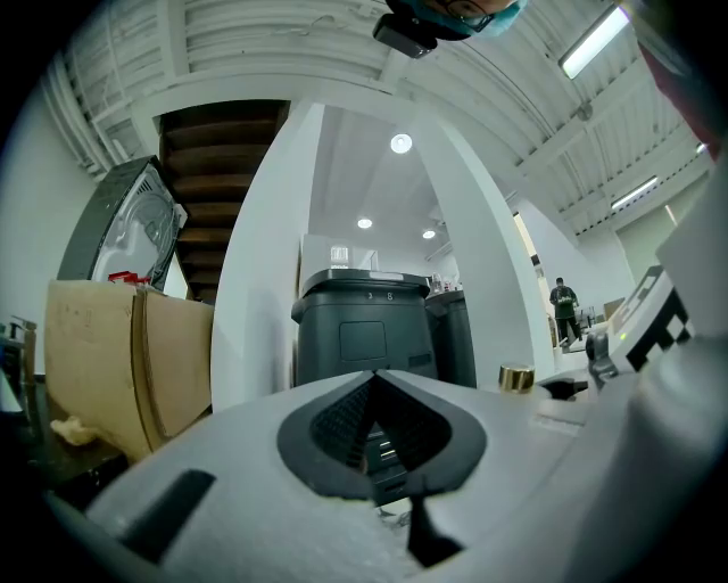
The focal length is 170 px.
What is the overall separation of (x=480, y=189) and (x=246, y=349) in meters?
0.96

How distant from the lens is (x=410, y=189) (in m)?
4.97

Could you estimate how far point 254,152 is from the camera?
42.61 inches

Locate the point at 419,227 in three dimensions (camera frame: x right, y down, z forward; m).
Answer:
(1.943, -2.411, 6.391)

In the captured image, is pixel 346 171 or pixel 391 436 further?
pixel 346 171

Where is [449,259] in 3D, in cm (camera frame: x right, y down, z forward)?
(337.6, -125.2, 680.8)

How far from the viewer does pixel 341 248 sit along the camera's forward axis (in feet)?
5.89

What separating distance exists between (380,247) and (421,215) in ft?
6.42

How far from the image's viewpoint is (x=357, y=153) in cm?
392.1

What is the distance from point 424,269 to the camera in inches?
280.05

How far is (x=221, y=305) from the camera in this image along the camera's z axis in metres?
0.37

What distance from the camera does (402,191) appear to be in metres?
5.04

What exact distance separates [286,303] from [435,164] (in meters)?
1.21

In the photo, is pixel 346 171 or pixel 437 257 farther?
pixel 437 257

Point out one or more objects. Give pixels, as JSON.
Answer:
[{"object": "cardboard box", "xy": [124, 366]}, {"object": "gold cap", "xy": [518, 377]}]

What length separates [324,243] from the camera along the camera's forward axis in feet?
5.74

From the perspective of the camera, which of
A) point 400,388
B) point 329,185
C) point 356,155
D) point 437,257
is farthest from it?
point 437,257

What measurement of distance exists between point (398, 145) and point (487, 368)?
4705 mm
